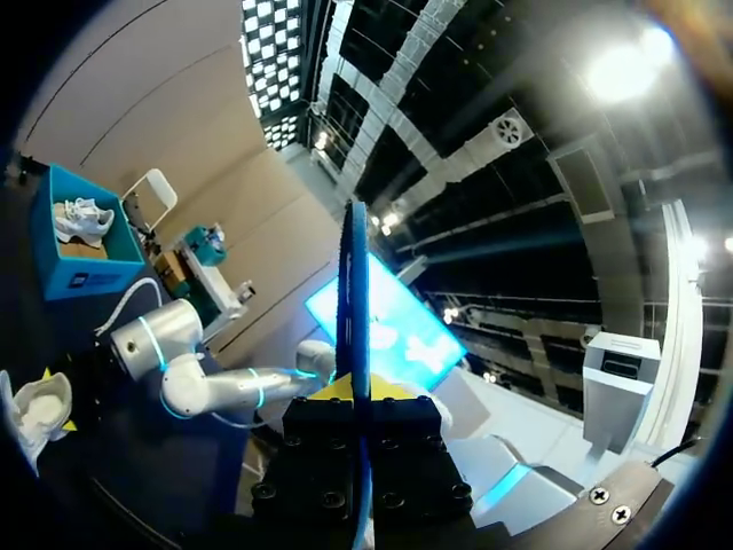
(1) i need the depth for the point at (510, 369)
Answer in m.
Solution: Roughly 6.421 m from the viewpoint.
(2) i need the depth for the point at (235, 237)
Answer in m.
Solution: Roughly 2.146 m from the viewpoint.
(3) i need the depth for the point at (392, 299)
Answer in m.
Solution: Roughly 1.685 m from the viewpoint.
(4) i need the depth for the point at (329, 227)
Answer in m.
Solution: Roughly 2.312 m from the viewpoint.
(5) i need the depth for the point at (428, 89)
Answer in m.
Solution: Roughly 3.234 m from the viewpoint.
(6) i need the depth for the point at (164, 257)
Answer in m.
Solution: Roughly 1.383 m from the viewpoint.
